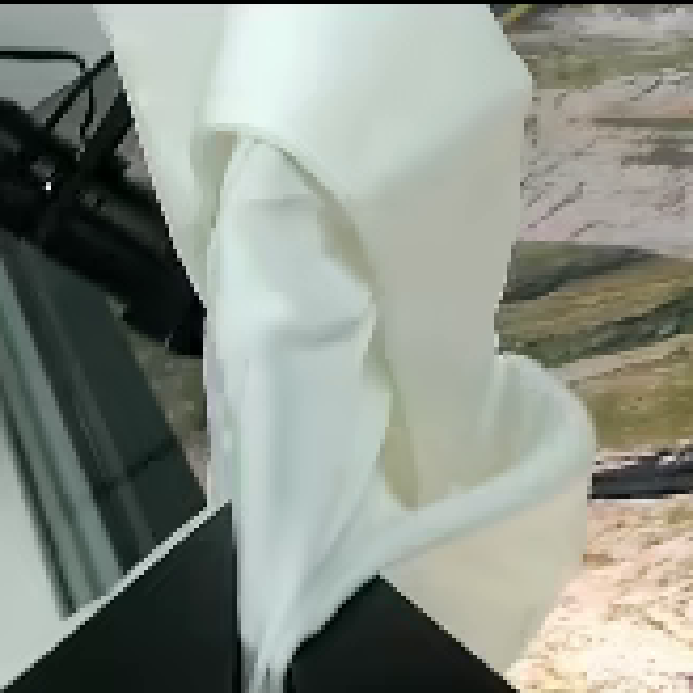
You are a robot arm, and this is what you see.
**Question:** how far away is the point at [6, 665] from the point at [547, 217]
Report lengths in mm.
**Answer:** about 446 mm

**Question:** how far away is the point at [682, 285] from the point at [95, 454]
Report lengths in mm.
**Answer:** about 395 mm

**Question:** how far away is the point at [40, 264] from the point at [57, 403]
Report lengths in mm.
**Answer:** about 192 mm

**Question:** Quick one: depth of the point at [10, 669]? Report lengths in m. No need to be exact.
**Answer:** about 0.56 m

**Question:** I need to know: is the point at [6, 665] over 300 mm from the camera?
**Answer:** yes

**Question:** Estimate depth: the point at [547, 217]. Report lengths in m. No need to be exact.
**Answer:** about 0.65 m

